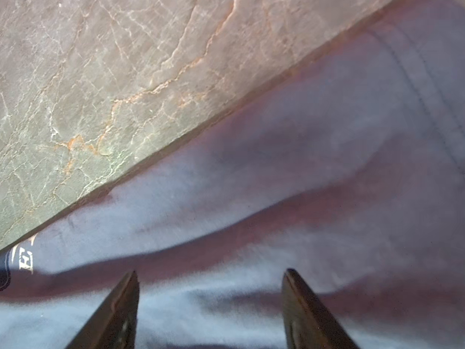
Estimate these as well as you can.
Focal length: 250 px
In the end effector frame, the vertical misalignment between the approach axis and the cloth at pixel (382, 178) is 2.2cm up.
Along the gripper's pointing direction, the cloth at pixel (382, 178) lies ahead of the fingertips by 3.3cm.
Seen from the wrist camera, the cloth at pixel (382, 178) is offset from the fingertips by 8.2cm right.
